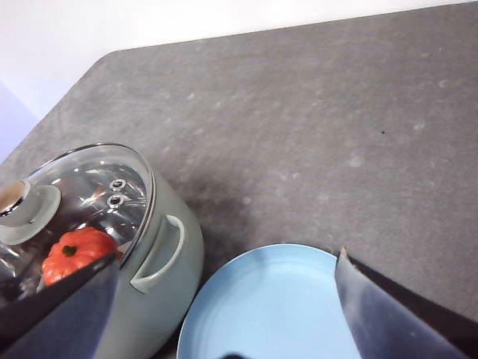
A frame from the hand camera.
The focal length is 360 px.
**Question:** Along the gripper's forward direction, how far do the fingertips have left to the plate at (x=269, y=322), in meters?
**Answer:** 0.179 meters

**Question:** how far left right up down to get on the plate at (x=269, y=322)
Give it in meters.
**Answer:** right: 0.042 meters, down: 0.184 meters

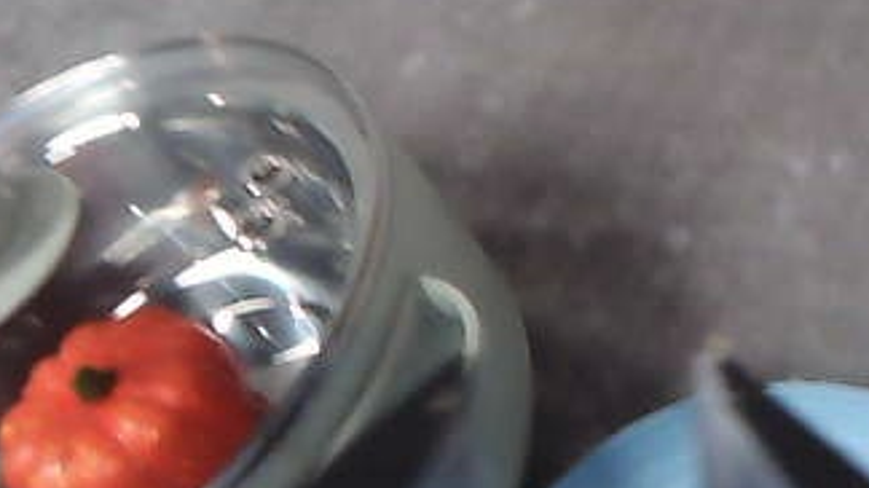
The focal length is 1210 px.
**Question:** Along the gripper's forward direction, how far do the fingertips have left to the pumpkin at (x=127, y=422), in meters?
**Answer:** 0.215 meters

**Question:** how far left right up down to get on the pumpkin at (x=127, y=422)
Give it in meters.
**Answer:** left: 0.147 meters, down: 0.149 meters

